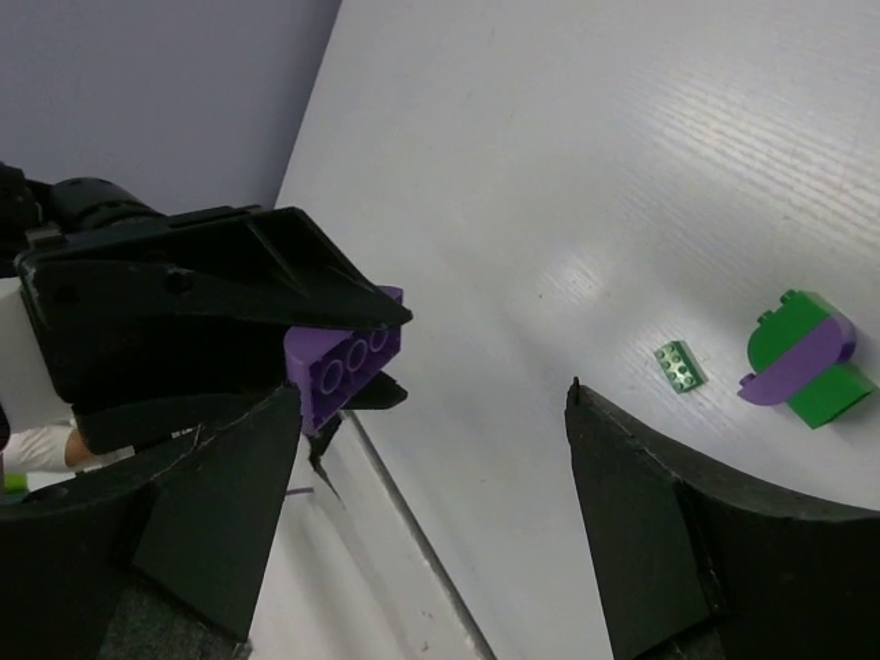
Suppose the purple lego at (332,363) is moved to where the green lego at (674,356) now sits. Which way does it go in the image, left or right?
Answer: Right
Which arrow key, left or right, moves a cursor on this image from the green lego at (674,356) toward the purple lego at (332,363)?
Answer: Left
